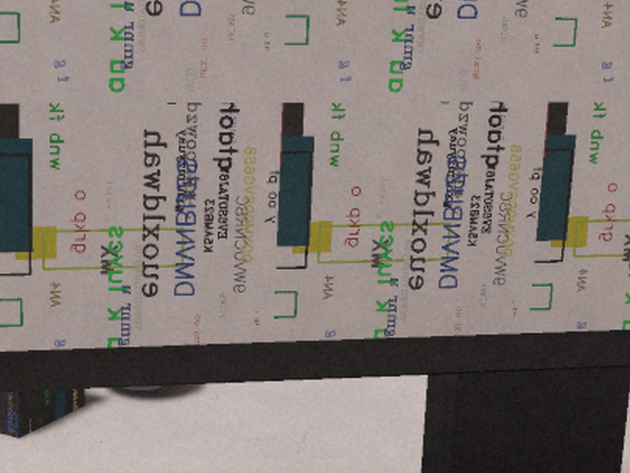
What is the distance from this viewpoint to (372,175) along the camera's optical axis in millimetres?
396

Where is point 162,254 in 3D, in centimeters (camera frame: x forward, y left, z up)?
(38.6, 4.0, -0.5)

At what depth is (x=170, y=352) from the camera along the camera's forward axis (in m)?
0.394

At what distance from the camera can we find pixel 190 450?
57.7cm

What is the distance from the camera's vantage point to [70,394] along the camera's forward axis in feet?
1.990

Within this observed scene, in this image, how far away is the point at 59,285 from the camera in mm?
382

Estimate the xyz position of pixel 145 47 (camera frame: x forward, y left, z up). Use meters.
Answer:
(0.372, 0.043, 0.048)

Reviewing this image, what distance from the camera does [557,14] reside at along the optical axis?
1.305 feet

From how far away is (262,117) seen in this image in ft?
1.260

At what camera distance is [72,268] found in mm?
381

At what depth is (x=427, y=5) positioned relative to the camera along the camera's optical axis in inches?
15.27
